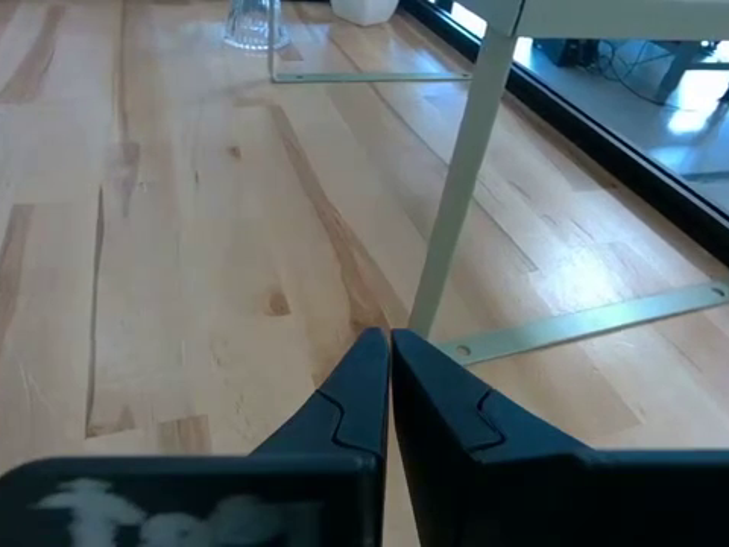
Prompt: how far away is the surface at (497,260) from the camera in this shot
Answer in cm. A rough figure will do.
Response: The camera is 29 centimetres from the surface at (497,260).

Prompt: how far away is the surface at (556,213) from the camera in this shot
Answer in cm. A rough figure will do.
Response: The camera is 33 centimetres from the surface at (556,213).

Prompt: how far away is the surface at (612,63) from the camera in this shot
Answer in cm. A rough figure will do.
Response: The camera is 321 centimetres from the surface at (612,63).

